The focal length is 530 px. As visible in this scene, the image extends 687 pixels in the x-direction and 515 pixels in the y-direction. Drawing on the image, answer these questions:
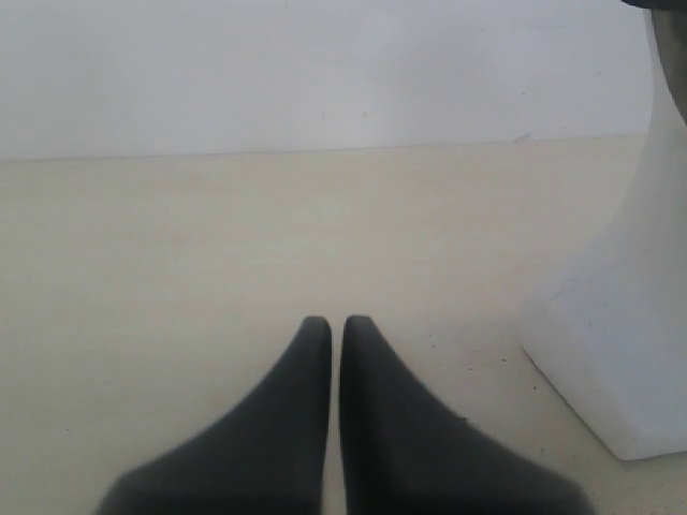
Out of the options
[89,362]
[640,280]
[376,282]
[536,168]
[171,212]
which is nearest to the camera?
[640,280]

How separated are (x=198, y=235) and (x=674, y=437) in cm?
40.5

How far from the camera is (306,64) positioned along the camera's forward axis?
0.596 m

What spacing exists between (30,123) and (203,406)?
43.1cm

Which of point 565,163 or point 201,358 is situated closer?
point 201,358

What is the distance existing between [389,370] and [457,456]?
29 mm

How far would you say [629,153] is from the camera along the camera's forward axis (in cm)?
67.7

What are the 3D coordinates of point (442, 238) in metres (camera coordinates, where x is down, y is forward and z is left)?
(0.005, 0.513, -0.099)

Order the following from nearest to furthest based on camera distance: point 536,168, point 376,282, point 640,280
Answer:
point 640,280 < point 376,282 < point 536,168

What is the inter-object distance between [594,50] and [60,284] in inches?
24.45

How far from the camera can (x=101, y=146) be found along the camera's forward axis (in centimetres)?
62.4

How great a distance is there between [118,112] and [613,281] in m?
0.531

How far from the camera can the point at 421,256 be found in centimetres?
48.8

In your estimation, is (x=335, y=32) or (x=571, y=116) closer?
(x=335, y=32)

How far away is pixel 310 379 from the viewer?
87 millimetres

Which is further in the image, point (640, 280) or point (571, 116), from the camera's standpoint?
point (571, 116)

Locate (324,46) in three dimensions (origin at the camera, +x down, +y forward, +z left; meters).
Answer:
(-0.207, 0.586, 0.018)

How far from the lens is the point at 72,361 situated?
14.87 inches

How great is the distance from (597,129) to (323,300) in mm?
473

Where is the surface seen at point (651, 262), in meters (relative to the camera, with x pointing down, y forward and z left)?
(0.015, 0.287, -0.167)

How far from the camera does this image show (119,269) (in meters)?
0.464

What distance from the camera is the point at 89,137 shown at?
2.022ft

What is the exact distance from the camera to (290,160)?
2.138 ft
